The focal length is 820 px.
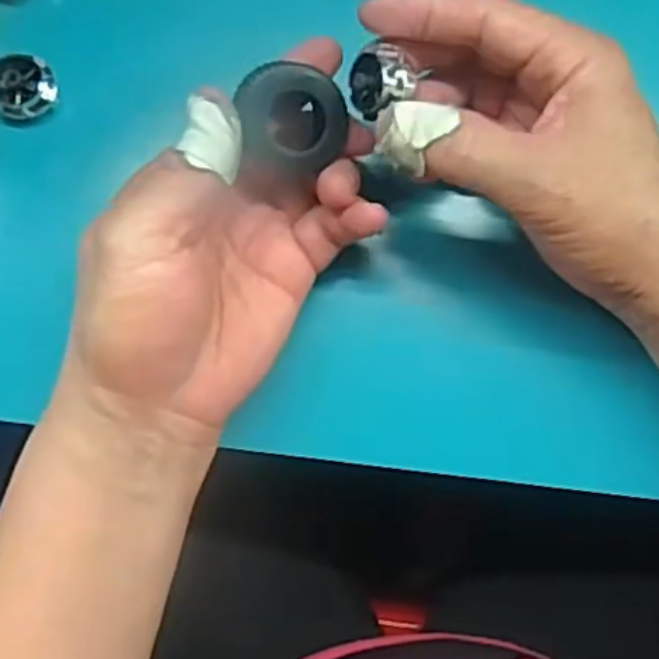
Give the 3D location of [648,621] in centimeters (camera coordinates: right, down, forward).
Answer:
(19.5, 17.9, 48.3)

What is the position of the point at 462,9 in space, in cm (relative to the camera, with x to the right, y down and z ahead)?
(4.4, -10.6, 26.7)

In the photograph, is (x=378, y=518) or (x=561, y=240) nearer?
(x=561, y=240)

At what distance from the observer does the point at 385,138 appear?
268 millimetres

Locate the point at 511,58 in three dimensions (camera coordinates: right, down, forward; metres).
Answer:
(0.062, -0.092, 0.271)

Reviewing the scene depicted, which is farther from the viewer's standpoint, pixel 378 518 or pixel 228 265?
pixel 378 518

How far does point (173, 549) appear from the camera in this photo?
0.315 metres

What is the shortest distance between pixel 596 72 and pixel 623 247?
59 millimetres

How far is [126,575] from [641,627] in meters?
0.334

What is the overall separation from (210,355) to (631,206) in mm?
151

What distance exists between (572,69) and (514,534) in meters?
0.348

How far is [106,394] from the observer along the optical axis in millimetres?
277

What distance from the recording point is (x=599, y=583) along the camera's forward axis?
50.0 cm

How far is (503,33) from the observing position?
26.7 cm

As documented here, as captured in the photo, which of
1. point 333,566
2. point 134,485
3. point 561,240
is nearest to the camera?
point 561,240

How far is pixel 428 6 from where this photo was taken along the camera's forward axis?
10.54 inches

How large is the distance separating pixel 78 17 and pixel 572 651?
442 millimetres

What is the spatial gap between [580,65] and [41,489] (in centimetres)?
22.8

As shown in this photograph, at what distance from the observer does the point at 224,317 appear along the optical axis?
0.982 ft

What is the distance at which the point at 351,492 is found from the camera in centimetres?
54.7

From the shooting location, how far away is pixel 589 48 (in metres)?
0.260

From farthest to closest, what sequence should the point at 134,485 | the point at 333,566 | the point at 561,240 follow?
the point at 333,566 > the point at 134,485 > the point at 561,240
